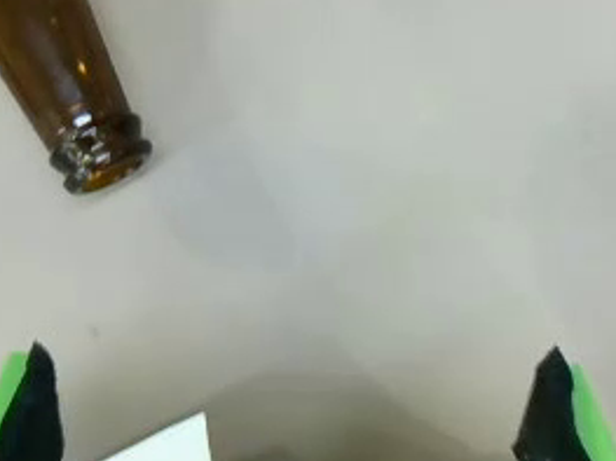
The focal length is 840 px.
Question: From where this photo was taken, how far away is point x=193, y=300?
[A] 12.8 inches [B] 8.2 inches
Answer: B

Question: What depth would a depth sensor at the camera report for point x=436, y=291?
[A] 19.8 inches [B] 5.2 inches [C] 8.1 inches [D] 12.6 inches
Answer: C

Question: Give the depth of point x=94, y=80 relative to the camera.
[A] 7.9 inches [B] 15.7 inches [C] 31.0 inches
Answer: A

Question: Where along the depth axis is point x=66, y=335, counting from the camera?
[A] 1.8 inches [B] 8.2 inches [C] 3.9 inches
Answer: B

